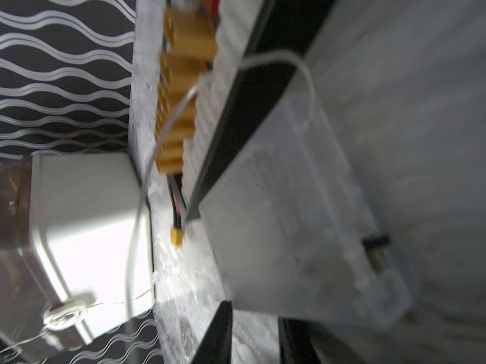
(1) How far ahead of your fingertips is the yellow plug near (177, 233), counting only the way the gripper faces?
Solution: ~0.10 m
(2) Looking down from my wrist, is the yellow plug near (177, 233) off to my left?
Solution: Yes
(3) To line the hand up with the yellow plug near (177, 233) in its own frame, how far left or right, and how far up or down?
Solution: Left: 0.08 m, then down: 0.04 m
